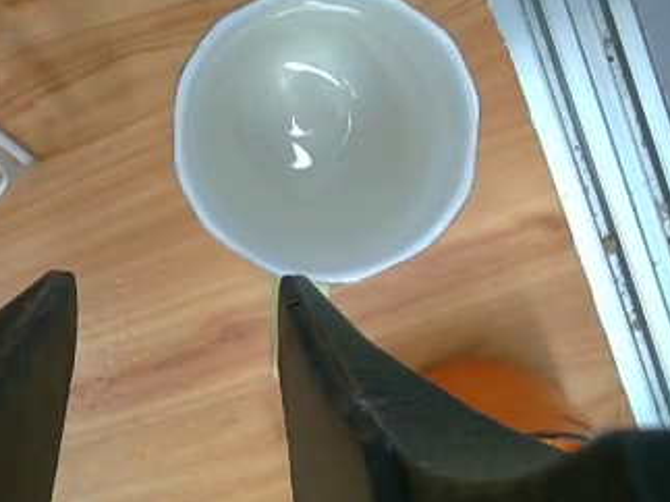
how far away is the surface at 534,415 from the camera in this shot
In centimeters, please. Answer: 29.1 cm
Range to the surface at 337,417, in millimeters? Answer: 87 mm
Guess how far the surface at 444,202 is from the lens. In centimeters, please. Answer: 22.8 cm
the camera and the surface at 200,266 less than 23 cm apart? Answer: no
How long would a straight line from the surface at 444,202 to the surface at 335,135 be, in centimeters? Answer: 10.4 cm
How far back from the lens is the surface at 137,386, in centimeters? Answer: 34.4 cm
